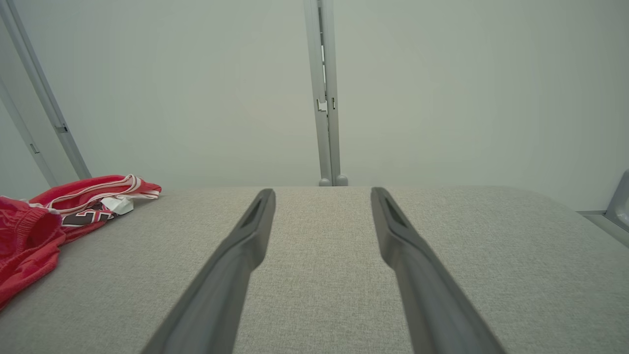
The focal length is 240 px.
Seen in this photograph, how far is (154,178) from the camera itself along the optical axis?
0.89 metres

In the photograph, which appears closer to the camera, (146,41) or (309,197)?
(309,197)

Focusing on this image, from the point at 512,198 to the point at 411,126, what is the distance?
0.37m

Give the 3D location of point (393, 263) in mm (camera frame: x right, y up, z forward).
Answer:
(27, -30, 81)

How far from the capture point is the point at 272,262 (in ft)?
0.96

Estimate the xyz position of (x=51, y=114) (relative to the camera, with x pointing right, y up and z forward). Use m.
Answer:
(-0.942, 0.220, 0.816)

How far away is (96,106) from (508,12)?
4.140 ft

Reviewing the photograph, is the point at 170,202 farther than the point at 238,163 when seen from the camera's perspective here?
No

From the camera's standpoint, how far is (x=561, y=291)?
8.97 inches

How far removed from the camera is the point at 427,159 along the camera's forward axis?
0.75 metres

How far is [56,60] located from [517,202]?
4.318 ft

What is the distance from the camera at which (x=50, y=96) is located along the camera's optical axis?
2.623 ft

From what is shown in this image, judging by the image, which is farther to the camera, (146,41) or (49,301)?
(146,41)

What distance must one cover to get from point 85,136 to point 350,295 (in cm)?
110.2

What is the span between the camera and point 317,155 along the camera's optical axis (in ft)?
2.54

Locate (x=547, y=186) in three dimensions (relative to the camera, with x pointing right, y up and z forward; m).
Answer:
(0.732, -0.033, 0.733)

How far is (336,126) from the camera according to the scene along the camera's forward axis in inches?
29.10

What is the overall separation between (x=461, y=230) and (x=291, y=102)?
0.56 m

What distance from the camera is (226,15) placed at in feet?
2.11

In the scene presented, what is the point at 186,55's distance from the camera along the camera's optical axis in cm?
69.6

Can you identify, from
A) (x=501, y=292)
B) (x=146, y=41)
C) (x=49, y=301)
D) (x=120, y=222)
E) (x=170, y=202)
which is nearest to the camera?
(x=501, y=292)

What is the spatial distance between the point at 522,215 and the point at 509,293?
17.5cm

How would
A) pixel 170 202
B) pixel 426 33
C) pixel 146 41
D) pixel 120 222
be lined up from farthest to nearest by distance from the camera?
pixel 146 41
pixel 426 33
pixel 170 202
pixel 120 222
